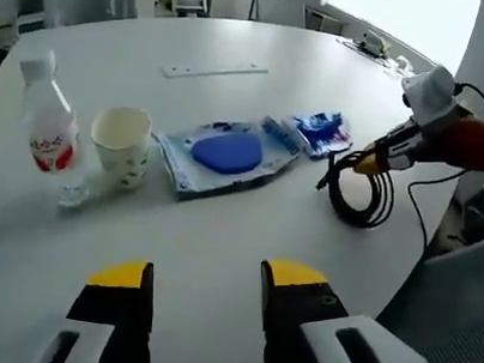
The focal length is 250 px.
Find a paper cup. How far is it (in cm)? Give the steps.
Position in the image: (121, 129)
Opposite edges: (116, 184), (123, 106)
Size in pixels = sqrt((123 - 116)**2 + (184 - 106)**2) = 78 px
Actual size ~ 9.1 cm
Depth = focal length * actual size / size in pixels = 250 * 9.1 / 78 = 29.2 cm
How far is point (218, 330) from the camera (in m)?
0.19
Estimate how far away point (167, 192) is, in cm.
30.5
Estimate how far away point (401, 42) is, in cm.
172.3
